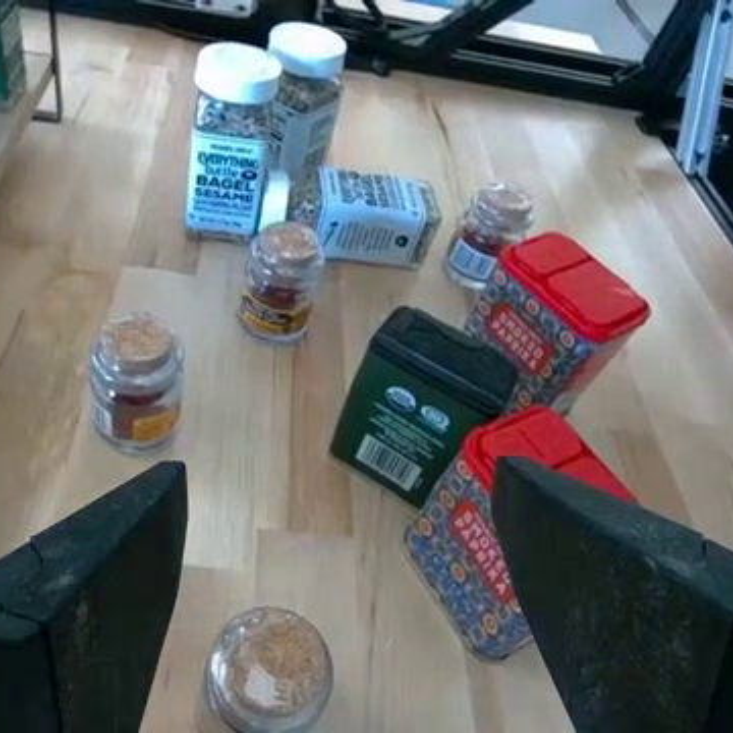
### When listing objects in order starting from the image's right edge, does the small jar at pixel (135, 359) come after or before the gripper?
after

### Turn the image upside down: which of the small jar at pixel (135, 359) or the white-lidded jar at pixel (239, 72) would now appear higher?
the small jar

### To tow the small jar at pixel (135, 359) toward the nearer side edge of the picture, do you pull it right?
no

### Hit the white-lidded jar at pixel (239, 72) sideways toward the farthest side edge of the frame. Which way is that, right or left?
right

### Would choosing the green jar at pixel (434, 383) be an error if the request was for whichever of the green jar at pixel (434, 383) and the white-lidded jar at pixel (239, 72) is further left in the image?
yes

